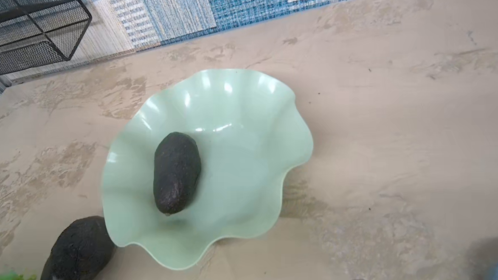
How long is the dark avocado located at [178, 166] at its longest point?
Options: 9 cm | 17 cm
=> 9 cm
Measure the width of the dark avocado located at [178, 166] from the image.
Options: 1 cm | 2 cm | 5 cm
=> 5 cm
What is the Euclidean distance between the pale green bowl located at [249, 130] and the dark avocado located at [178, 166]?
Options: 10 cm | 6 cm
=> 10 cm
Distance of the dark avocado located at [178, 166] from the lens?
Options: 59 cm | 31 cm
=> 31 cm
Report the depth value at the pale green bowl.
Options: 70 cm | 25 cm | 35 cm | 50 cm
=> 35 cm
